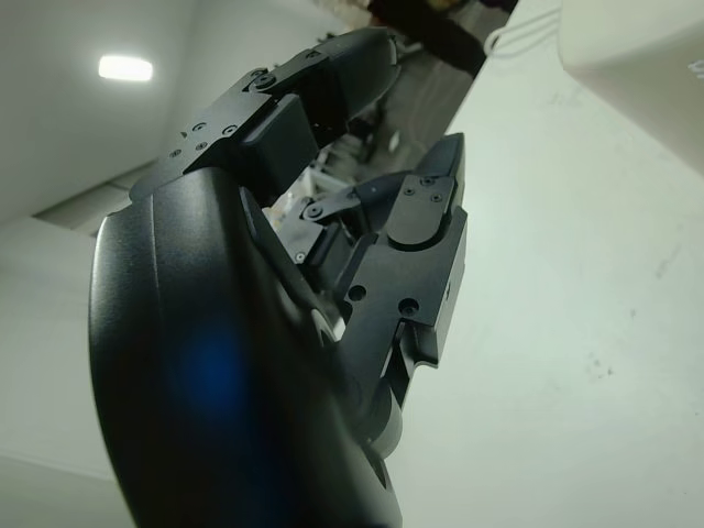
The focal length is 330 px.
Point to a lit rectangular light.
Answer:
(125, 69)

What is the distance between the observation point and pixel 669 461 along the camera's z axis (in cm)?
16.6
